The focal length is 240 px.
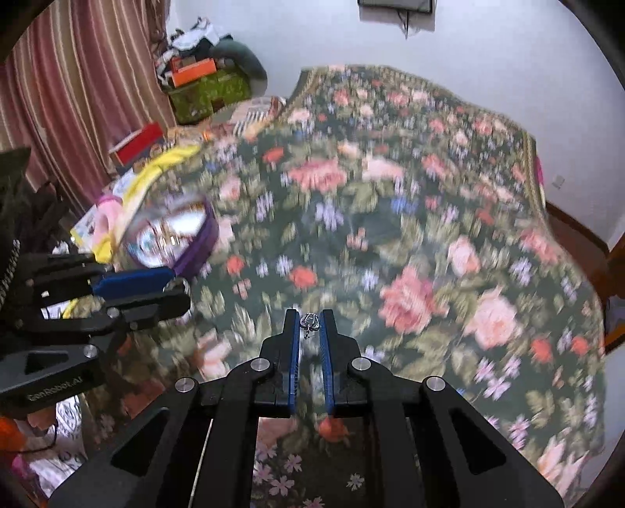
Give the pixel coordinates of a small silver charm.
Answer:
[309, 321]

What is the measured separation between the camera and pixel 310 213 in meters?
0.220

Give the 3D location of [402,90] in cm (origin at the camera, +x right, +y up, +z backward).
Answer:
(28.9, 49.2, -54.0)

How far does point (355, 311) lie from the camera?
0.594 ft

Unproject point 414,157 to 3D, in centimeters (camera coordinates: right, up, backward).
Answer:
(16.8, 15.5, -31.9)

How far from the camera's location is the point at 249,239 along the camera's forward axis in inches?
9.07

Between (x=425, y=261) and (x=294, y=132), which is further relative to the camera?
(x=294, y=132)

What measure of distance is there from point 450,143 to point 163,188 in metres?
0.594

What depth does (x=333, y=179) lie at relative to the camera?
0.238 meters

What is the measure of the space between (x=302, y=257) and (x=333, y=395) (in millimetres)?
150

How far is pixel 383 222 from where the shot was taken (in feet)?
0.668

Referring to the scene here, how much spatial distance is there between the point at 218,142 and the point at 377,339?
15.31 inches

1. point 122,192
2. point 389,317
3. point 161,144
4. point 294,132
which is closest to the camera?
point 389,317

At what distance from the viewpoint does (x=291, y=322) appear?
0.104 meters

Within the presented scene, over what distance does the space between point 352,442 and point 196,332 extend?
5.54 inches

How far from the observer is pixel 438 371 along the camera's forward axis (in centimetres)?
12.2

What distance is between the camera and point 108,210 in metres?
0.494

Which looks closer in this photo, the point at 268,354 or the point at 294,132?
the point at 268,354
